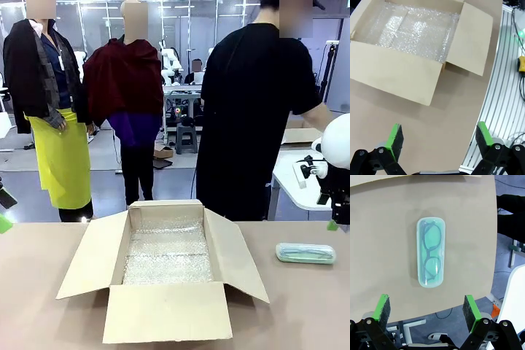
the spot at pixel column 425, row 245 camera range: 28.1 centimetres
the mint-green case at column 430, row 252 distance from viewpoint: 28.9 centimetres
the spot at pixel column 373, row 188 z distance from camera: 21.9 centimetres
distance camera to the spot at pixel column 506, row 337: 7.3 centimetres
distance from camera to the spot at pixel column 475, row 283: 39.1 centimetres
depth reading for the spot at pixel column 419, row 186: 24.9 centimetres
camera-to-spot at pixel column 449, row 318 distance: 147.1 centimetres
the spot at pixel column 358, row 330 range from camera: 7.8 centimetres
